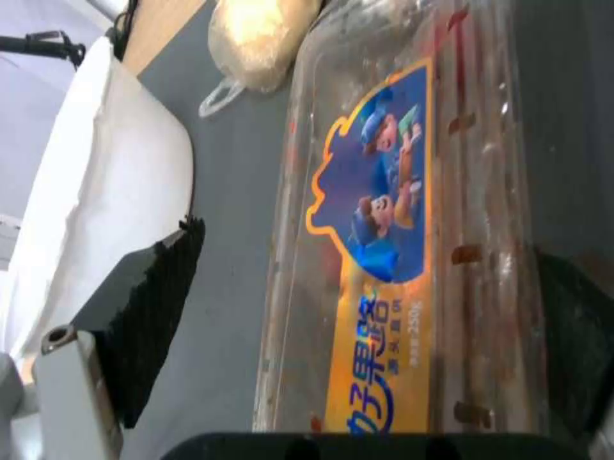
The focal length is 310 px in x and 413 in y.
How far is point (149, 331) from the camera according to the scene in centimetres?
8.5

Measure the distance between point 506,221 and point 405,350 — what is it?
4.2 cm

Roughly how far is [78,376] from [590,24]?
7.09 inches

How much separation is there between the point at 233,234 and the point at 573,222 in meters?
0.194

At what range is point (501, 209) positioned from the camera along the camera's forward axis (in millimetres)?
93

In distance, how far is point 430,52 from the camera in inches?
4.63

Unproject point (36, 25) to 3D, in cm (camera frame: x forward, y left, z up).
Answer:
(77.7, 67.9, 38.9)

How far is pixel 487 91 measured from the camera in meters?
0.103

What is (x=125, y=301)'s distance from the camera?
3.05 inches

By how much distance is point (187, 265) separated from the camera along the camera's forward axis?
0.357 feet

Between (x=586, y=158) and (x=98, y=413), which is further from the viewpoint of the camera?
(x=586, y=158)

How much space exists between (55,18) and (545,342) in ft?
3.473

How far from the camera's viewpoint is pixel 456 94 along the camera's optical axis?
0.108 meters

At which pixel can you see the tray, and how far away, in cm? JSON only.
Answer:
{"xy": [383, 192], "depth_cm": 11.6}

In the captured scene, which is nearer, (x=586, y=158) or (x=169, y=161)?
(x=586, y=158)

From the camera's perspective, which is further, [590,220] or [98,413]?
[590,220]

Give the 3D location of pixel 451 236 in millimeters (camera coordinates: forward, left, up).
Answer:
(98, -45, -1)

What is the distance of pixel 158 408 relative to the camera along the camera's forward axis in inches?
9.81
